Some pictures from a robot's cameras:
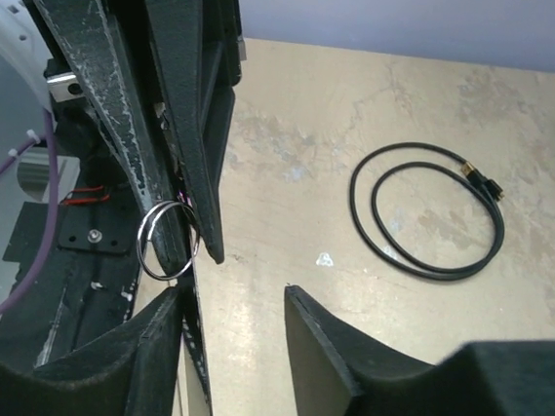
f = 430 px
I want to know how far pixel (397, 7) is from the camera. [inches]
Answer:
23.3 inches
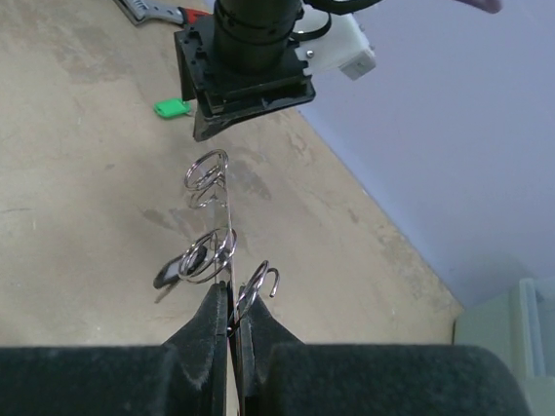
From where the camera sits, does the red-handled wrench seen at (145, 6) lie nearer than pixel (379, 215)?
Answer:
Yep
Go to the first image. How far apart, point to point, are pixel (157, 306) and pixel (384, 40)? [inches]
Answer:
24.1 inches
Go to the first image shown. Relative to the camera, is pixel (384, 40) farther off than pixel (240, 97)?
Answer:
Yep
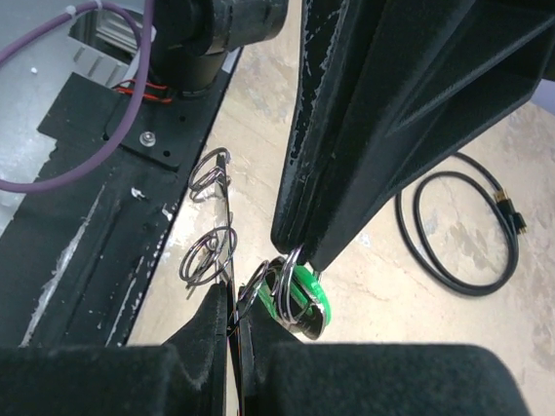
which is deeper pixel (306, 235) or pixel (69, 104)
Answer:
Pixel (69, 104)
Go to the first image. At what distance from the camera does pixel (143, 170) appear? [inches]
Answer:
4.6 inches
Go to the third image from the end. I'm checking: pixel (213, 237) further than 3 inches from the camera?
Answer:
Yep
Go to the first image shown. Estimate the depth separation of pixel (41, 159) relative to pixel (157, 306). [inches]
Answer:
12.8 inches
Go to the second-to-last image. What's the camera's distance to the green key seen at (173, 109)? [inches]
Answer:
18.2 inches
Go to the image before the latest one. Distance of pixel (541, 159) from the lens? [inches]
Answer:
22.4 inches
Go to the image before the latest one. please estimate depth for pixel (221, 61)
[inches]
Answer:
12.7 inches
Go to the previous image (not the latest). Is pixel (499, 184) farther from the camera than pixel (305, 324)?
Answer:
Yep
